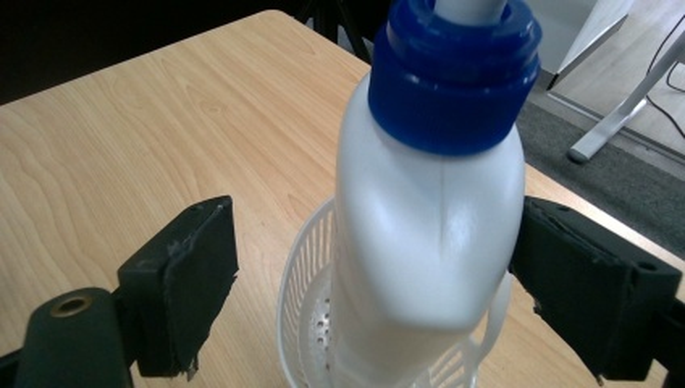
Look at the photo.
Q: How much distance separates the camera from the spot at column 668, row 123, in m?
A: 1.274 meters.
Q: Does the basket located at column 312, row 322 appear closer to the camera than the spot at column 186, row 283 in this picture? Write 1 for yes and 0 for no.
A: 0
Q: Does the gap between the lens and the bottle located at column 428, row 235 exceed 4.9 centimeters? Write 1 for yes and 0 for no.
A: 1
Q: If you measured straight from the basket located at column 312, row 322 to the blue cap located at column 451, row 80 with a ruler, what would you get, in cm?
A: 22.7 centimeters.
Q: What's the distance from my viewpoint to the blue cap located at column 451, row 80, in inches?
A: 2.7 inches.
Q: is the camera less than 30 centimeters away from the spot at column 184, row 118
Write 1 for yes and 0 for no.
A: 0
